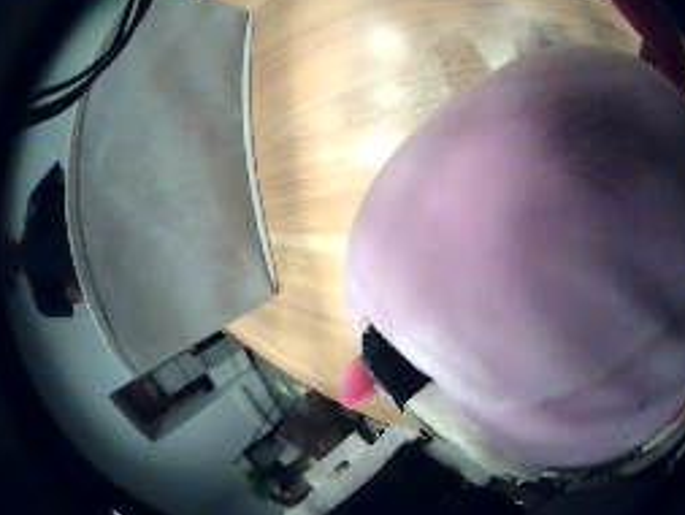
Of the surface at [282, 134] and the surface at [242, 380], the one sitting further away is the surface at [242, 380].
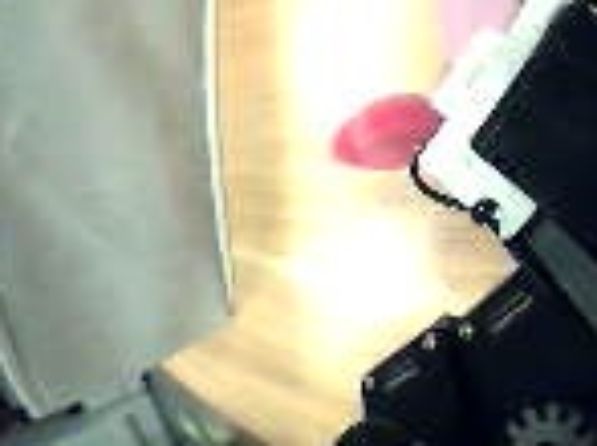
Of the surface at [54, 131] and the surface at [253, 164], the one sitting further away is the surface at [253, 164].
